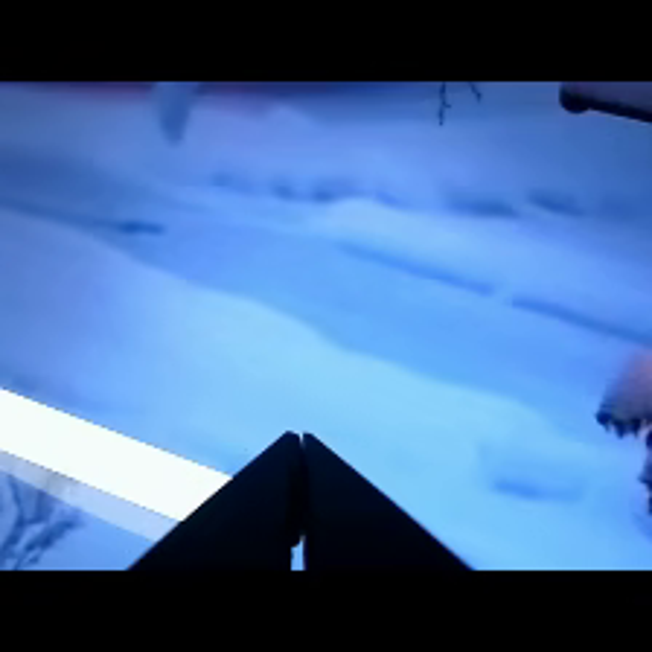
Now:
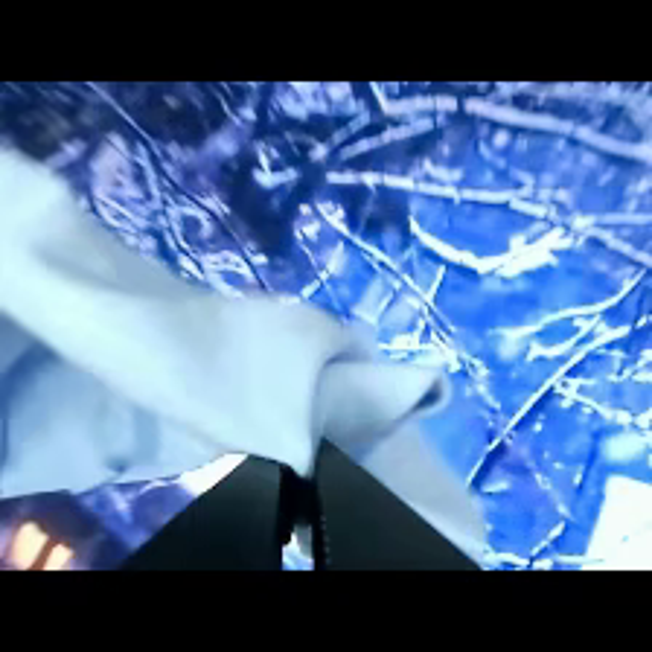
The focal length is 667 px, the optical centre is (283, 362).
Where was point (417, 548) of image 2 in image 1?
on the gripper
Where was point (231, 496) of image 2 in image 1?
on the gripper
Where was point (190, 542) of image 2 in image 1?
on the gripper
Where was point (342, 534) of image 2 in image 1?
on the gripper
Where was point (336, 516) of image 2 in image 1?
on the gripper
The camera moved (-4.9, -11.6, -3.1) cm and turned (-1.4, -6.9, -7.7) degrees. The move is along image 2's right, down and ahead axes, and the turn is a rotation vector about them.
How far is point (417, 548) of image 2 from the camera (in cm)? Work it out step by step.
In image 1: it moves with the camera, so can't triangulate
Depth ≈ 12.8 cm
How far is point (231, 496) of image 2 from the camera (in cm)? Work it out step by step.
In image 1: it moves with the camera, so can't triangulate
Depth ≈ 14.7 cm
